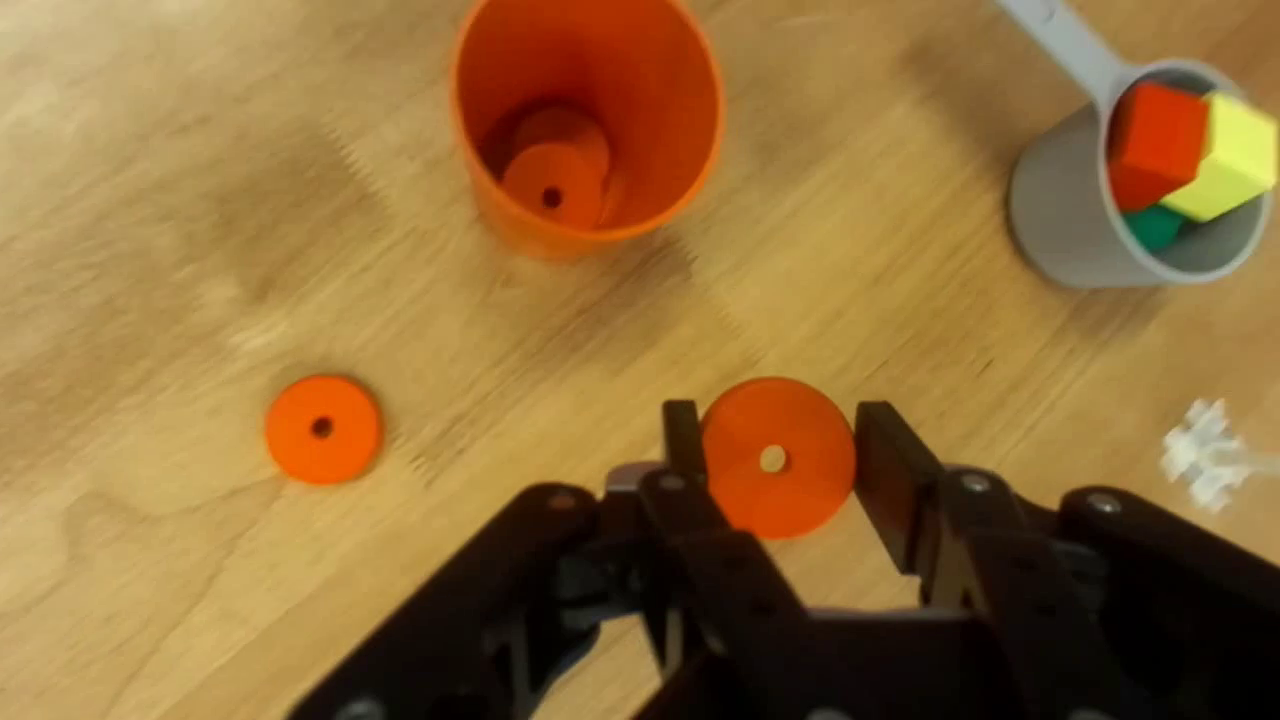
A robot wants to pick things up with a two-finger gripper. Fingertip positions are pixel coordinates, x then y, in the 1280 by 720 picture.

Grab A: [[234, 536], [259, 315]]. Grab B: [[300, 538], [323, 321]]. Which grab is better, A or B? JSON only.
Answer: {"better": "B", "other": "slips"}

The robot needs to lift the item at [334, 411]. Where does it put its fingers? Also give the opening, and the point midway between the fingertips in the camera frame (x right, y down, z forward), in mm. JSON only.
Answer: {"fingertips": [[310, 347], [348, 510]], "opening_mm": 58, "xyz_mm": [-109, 23, 254]}

